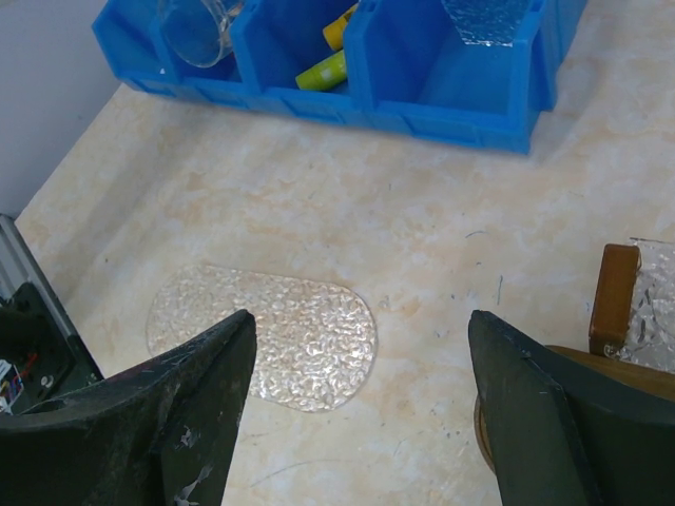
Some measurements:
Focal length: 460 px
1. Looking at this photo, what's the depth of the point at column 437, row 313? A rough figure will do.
38 centimeters
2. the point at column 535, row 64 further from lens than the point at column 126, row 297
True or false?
false
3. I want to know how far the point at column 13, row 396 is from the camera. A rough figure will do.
61 centimeters
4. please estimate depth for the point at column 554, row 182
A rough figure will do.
37 centimeters
